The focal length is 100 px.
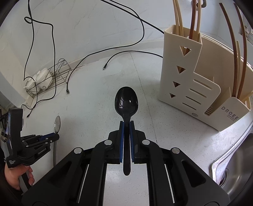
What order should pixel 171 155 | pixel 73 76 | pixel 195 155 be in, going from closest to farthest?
pixel 171 155 < pixel 195 155 < pixel 73 76

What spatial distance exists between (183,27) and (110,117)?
0.265m

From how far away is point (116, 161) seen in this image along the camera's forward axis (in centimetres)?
6.6

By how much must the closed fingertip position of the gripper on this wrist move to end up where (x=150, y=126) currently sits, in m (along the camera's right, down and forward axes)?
(0.056, 0.023, 0.080)

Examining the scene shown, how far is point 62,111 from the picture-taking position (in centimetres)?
28.1

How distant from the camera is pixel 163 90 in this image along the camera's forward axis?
0.202 metres

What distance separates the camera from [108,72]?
343 mm

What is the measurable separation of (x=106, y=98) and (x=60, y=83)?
0.253 metres

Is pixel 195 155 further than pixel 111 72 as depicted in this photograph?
No

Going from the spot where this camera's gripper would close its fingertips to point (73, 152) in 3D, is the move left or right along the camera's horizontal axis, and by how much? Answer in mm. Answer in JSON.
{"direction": "left", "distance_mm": 43}

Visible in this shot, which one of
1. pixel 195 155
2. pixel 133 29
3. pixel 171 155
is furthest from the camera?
pixel 133 29

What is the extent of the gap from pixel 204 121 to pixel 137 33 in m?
0.392

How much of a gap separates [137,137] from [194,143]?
0.566ft

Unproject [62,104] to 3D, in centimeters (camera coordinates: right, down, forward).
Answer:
(-22.8, 1.8, 29.9)

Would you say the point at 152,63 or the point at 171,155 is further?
the point at 152,63

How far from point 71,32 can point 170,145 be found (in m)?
0.498

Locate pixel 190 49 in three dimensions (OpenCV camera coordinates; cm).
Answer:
(9.0, -7.0, 10.0)

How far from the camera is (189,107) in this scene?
180mm

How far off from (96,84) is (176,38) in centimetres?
27.7

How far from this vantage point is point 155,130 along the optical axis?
20.2 cm

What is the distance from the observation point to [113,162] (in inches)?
2.59

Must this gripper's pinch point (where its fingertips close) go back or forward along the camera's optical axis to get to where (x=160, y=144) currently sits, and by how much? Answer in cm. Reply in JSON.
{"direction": "forward", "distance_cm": 5.3}

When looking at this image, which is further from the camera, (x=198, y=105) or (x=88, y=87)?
(x=88, y=87)

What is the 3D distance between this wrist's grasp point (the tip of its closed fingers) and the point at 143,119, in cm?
10.1

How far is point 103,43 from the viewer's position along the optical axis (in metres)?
0.355

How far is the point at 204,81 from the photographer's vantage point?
4.49 inches

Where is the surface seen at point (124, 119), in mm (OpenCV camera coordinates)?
(-1, 25, 126)
